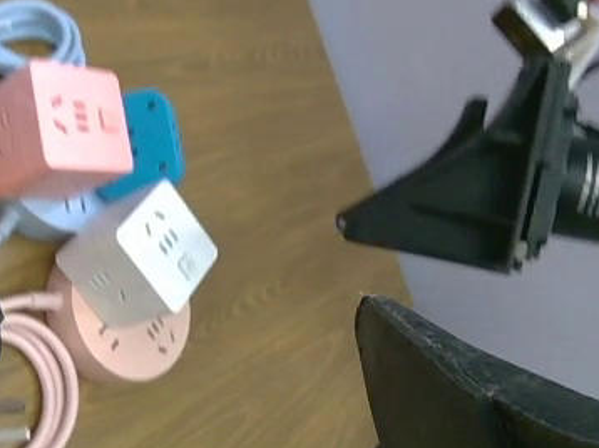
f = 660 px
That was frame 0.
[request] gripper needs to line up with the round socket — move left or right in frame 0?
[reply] left
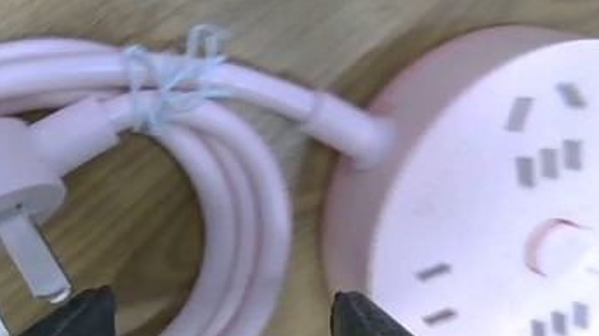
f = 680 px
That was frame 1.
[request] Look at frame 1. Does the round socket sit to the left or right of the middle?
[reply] right
